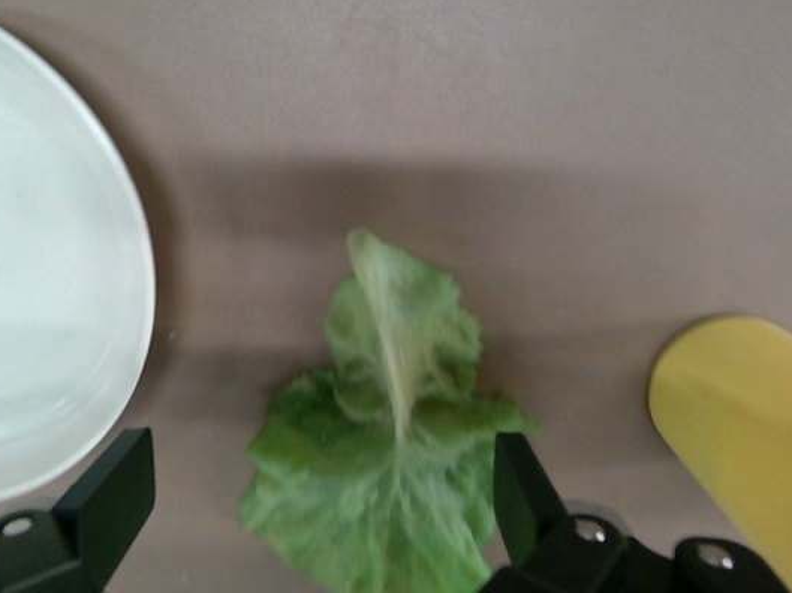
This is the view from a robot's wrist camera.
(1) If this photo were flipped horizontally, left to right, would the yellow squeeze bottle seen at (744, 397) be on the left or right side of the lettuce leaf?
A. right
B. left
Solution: B. left
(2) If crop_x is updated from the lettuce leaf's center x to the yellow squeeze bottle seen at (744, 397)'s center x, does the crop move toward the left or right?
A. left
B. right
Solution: B. right
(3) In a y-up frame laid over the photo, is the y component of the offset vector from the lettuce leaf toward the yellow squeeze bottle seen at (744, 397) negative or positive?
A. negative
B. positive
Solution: B. positive
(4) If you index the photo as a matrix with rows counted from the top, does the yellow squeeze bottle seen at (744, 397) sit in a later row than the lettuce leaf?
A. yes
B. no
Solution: B. no
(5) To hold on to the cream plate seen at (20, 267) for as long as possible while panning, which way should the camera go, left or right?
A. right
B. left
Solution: B. left
